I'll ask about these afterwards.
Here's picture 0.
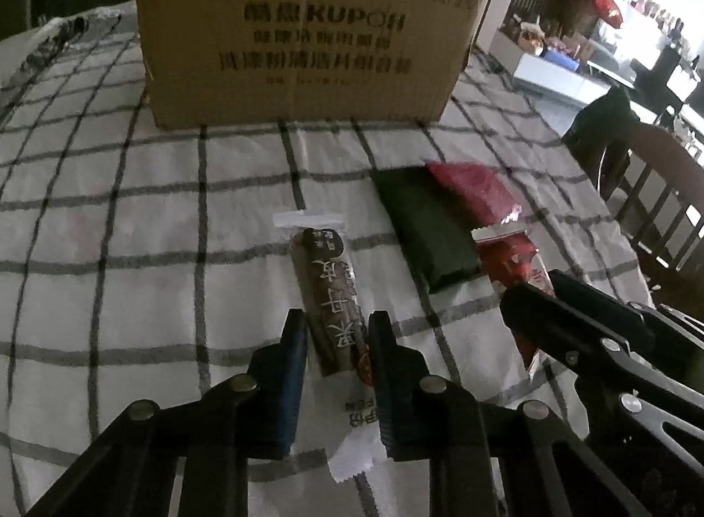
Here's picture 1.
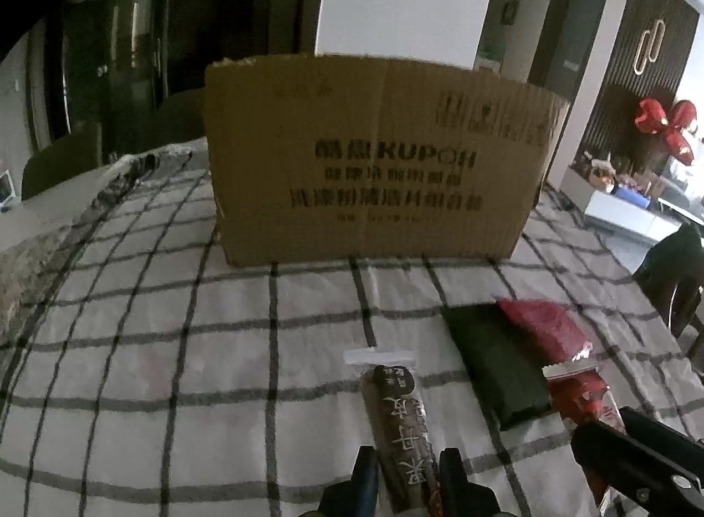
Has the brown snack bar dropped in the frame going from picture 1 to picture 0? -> No.
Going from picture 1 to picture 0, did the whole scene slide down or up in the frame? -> Up.
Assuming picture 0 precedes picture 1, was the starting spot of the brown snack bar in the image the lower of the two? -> No.
